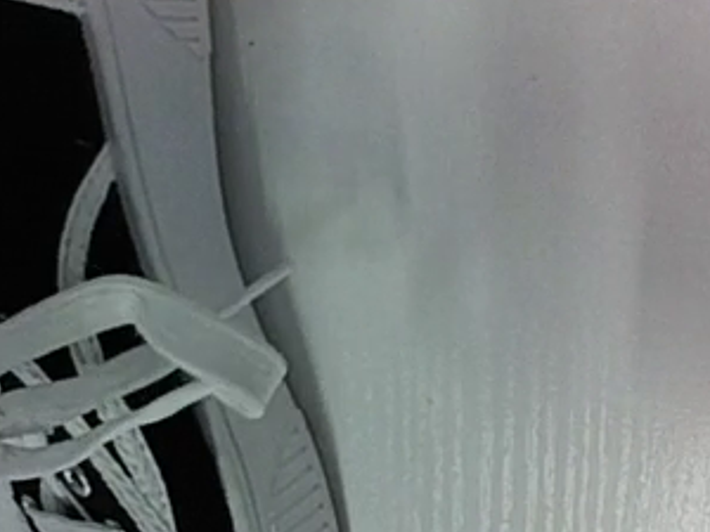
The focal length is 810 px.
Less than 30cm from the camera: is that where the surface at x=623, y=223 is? Yes
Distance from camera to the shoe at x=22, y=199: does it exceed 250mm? No
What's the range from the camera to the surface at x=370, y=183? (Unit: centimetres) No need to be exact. The surface at x=370, y=183 sits about 17cm away.
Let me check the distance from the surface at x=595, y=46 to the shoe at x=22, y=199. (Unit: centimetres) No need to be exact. That's roughly 11cm.
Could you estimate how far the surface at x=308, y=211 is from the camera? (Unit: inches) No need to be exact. Somewhere near 7in.
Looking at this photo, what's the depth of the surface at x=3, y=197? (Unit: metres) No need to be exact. About 0.14m from the camera.
